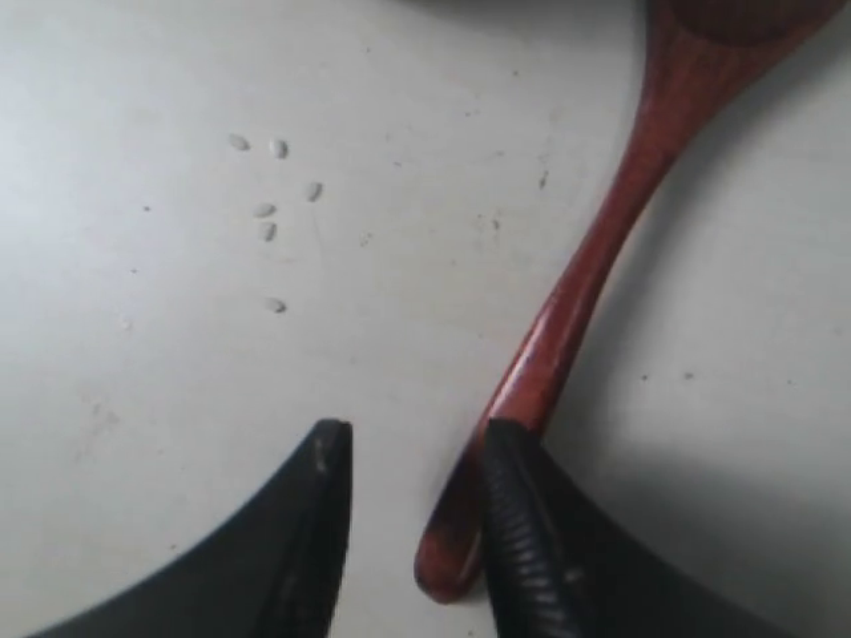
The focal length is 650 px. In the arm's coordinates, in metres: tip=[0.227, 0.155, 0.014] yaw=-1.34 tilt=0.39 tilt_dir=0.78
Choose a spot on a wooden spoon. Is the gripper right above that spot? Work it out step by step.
Wooden spoon: at (710, 47)
Where the gripper would land: (444, 430)
Gap right in the picture: about 0.052 m
Gap up in the picture: about 0.081 m
Picture right, in the arm's axes = (cos(yaw), sin(yaw)) = (cos(-1.34), sin(-1.34)) = (0.229, -0.973)
Picture up, in the arm's axes = (-sin(yaw), cos(yaw)) = (0.973, 0.229)
Move = gap right * picture right + gap up * picture up = 0.052 * (0.229, -0.973) + 0.081 * (0.973, 0.229) = (0.091, -0.032) m
Goal = tip + move = (0.227, 0.155) + (0.091, -0.032) = (0.318, 0.123) m
Distance to move = sqrt(0.091^2 + (-0.032)^2) = 0.096 m
Lined up (within 0.02 m)? 0.096 >= 0.02, so no
